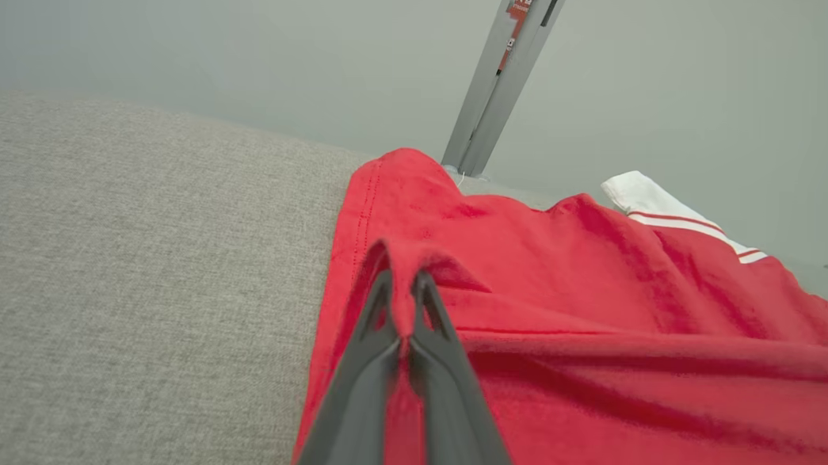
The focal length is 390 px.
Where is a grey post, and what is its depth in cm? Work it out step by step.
Pixel: (491, 93)
Edges: (478, 63), (524, 85)
Size in pixels = sqrt((524 - 478)^2 + (85 - 63)^2) = 51 px
Real size ≈ 7.6 cm
Depth = focal length * real size / size in pixels = 390 * 7.6 / 51 = 58.1 cm
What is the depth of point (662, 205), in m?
0.320
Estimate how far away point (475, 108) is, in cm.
57.2
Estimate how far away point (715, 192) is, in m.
0.708
